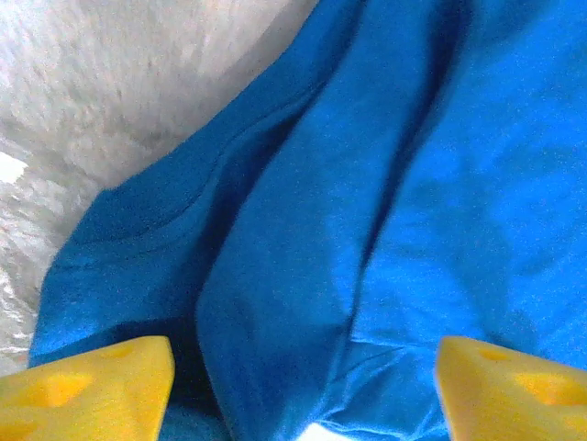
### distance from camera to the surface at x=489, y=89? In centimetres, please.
In camera coordinates, the surface at x=489, y=89 has a depth of 14.2 cm.

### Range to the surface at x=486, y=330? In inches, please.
The surface at x=486, y=330 appears at a camera distance of 9.1 in.

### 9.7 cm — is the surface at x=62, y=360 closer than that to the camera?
Yes

